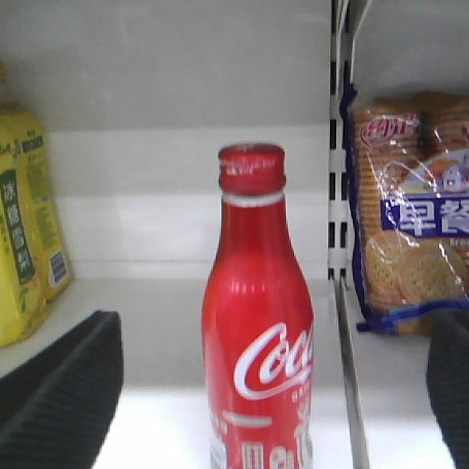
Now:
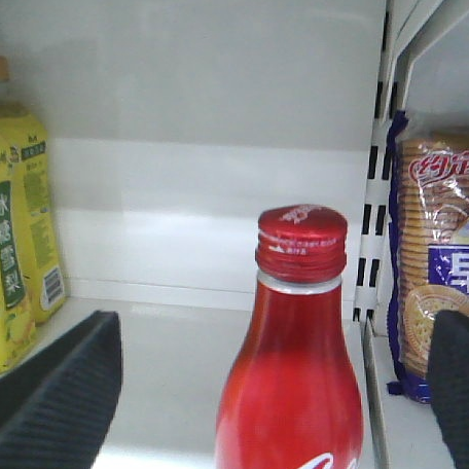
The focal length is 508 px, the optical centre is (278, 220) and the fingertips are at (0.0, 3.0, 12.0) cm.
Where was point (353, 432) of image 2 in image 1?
[301, 313]
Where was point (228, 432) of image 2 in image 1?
[208, 321]
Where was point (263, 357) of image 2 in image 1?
[230, 259]
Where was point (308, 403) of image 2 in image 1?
[264, 288]
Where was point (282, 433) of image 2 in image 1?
[246, 313]
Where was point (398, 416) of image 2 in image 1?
[365, 347]
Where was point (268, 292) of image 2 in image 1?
[229, 208]
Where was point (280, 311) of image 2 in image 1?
[239, 221]
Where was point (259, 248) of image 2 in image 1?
[221, 176]
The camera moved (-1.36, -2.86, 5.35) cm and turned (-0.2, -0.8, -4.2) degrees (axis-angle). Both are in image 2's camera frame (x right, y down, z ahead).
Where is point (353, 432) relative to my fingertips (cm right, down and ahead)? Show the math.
In image 1: (301, 313)
Lens distortion: small
Without the rotation = (301, 313) rotated by (0.2, 0.8, 4.2) degrees = (301, 313)
Disparity in y = 313 − 432 = -119 px
Pixels from centre = 313 − 220 = 93 px
Depth = (focal length × move down − pixels from centre × move ahead) / disparity = (508 × (-2.86) − 93 × 5.35) / (-119) = (-1452.88 − 497.55) / (-119) = -1950.43 / (-119) = 16.4 cm
Right of the camera = (x − centre x) × depth / focal length = (353 − 278) × 16.4 / 508 = 2.4 cm
Down from the camera = (y − centre y) × depth / focal length = (432 − 220) × 16.4 / 508 = 6.8 cm
From the fingertips = (right, down, depth) − fingertips = (2.4, 6.8, 16.4) − (0.0, 3.0, 12.0) = (2.4, 3.8, 4.4) cm
If I closed now, would that point be between the fingertips? no
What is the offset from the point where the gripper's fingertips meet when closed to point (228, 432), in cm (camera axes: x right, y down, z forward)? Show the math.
In image 1: (208, 321)
Lens distortion: small
Without the rotation = (208, 321) rotated by (0.2, 0.8, 4.2) degrees = (208, 314)
Disparity in y = 314 − 432 = -118 px
Pixels from centre = 314 − 220 = 94 px
Depth = (focal length × move down − pixels from centre × move ahead) / disparity = (508 × (-2.86) − 94 × 5.35) / (-118) = (-1452.88 − 502.9) / (-118) = -1955.78 / (-118) = 16.6 cm
Right of the camera = (x − centre x) × depth / focal length = (228 − 278) × 16.6 / 508 = -1.6 cm
Down from the camera = (y − centre y) × depth / focal length = (432 − 220) × 16.6 / 508 = 6.9 cm
From the fingertips = (right, down, depth) − fingertips = (-1.6, 6.9, 16.6) − (0.0, 3.0, 12.0) = (-1.6, 3.9, 4.6) cm
If I closed now, would that point be between the fingertips? no
